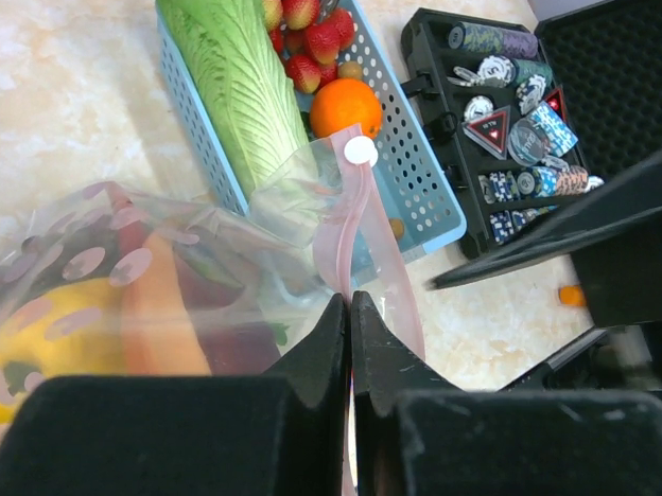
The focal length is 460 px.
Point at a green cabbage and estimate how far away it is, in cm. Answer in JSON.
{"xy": [211, 15], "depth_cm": 35.0}
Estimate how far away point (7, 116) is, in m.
0.38
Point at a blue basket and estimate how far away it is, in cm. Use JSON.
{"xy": [415, 190], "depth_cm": 49.5}
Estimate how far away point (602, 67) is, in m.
0.65
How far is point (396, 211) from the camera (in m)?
0.53
